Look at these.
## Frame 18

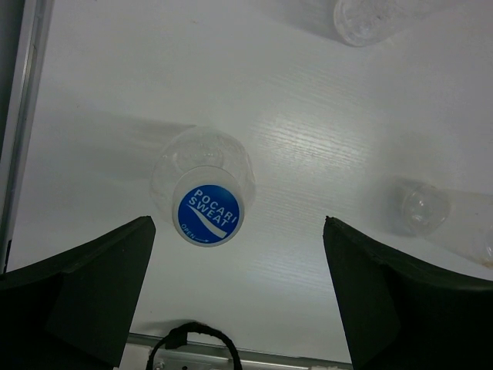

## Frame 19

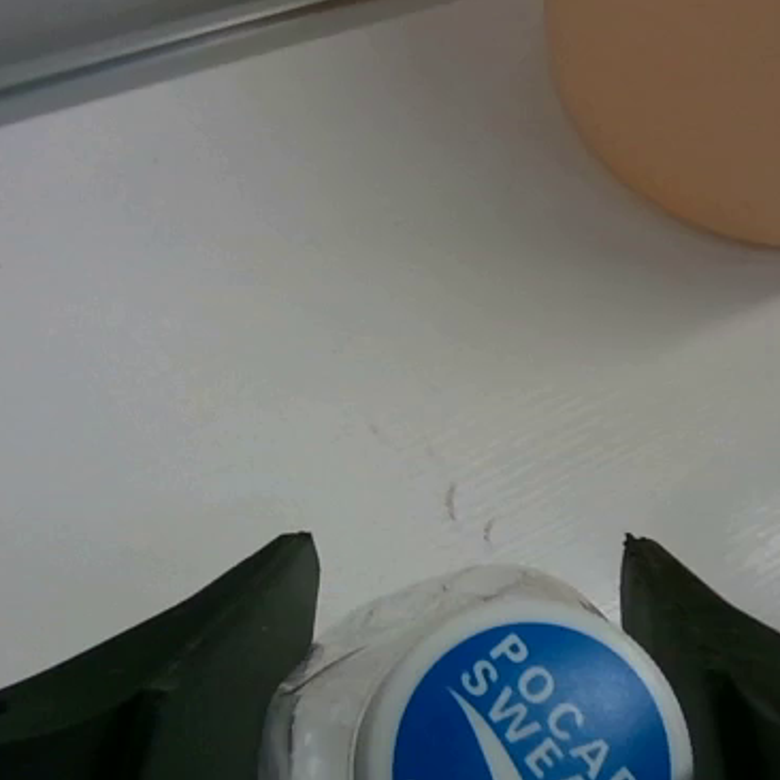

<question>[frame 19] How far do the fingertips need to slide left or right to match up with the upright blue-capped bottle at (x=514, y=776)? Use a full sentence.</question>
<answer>The left-right offset of the upright blue-capped bottle at (x=514, y=776) with respect to the end effector is 7 millimeters right.</answer>
